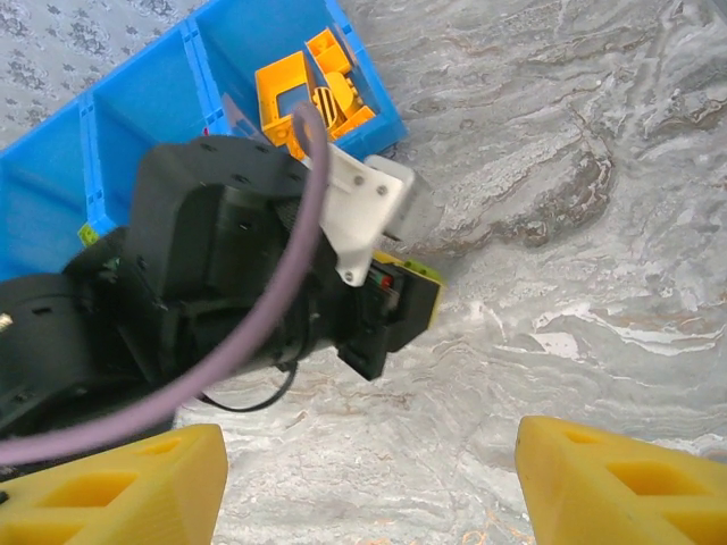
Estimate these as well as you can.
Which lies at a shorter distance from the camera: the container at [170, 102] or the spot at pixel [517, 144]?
The spot at pixel [517, 144]

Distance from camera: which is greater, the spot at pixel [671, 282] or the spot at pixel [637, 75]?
The spot at pixel [637, 75]

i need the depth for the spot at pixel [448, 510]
339 mm

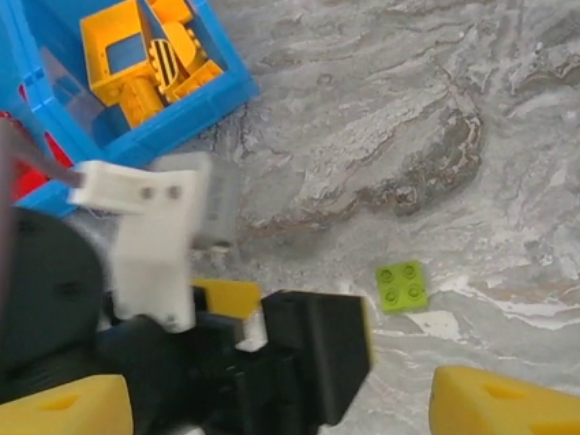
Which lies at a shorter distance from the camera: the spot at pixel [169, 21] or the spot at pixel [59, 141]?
The spot at pixel [59, 141]

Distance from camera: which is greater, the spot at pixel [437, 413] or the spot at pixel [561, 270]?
The spot at pixel [561, 270]

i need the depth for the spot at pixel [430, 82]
452 mm

